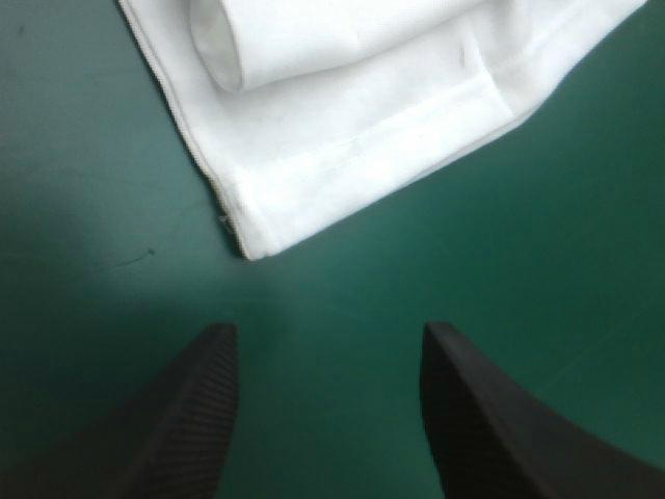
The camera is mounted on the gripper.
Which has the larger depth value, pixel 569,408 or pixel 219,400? pixel 569,408
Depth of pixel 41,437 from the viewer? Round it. 13 cm
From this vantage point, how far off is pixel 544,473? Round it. 6 cm
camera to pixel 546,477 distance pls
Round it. 6 cm
